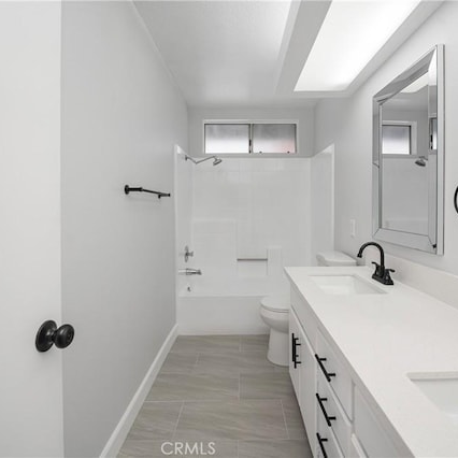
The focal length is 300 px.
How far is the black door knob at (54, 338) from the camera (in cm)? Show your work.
Edges: (35, 336), (74, 336)
Physical size ≈ 8.9 cm
Apparent size = 74 - 35 = 39 px
Depth = focal length * physical size / apparent size = 300 * 8.9 / 39 = 68.5 cm
